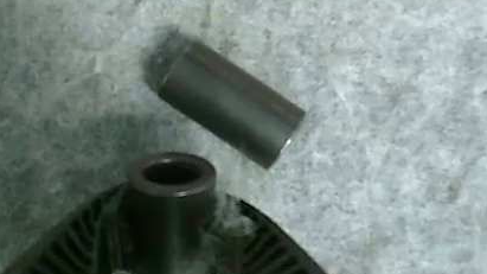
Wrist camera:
What gripper opening do I need for the dark matte cylindrical metal sleeve @ (x=242, y=110), in centimetres?
1.6 centimetres
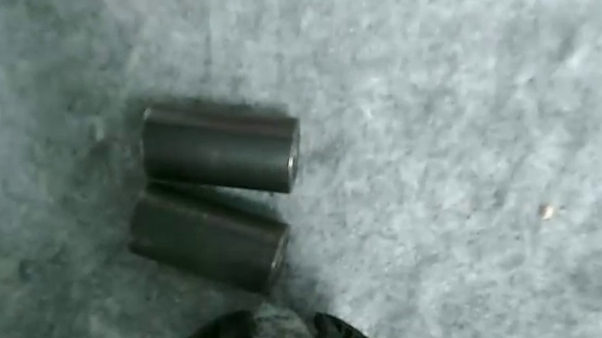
What gripper opening do I need for the grey metal sleeve @ (x=248, y=152)?
A) 1.6 centimetres B) 3.0 centimetres C) 5.9 centimetres D) 11.6 centimetres
A)
